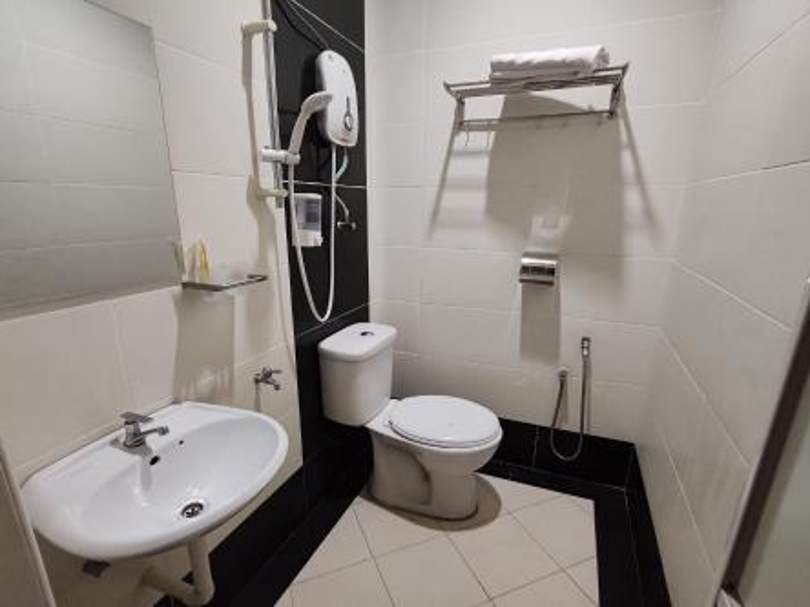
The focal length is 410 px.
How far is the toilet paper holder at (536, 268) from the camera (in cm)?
170.9
